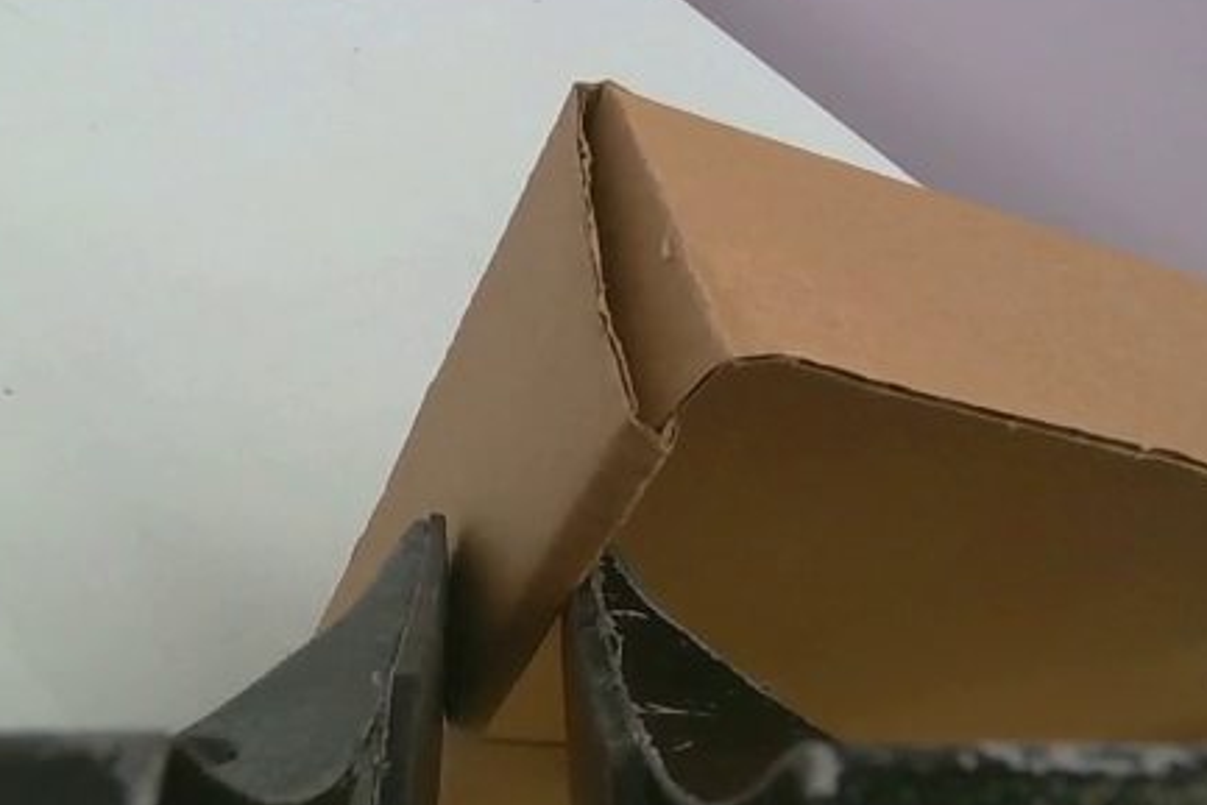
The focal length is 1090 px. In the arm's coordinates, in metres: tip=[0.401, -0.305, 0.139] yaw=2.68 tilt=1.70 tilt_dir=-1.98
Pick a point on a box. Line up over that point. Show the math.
Box: pixel (698, 321)
Going straight down, the gripper lands at: (506, 541)
Gap right in the image ≈ 0.000 m
Gap up in the image ≈ -0.012 m (measured parallel to the ground, though from here the point appears above the landing spot)
Image right, in the arm's axes = (cos(yaw), sin(yaw)) = (cos(2.68), sin(2.68)) = (-0.895, 0.445)
Image up, in the arm's axes = (-sin(yaw), cos(yaw)) = (-0.445, -0.895)
Move = gap right × image right + gap up × image up = 0.000 × (-0.895, 0.445) + (-0.012) × (-0.445, -0.895) = (0.005, 0.011) m
Target = tip + move = (0.401, -0.305) + (0.005, 0.011) = (0.406, -0.294) m
Distance to move = √(0.005² + 0.011²) = 0.012 m
Lined up before moving (within 0.02 m)? 0.012 < 0.02, so yes
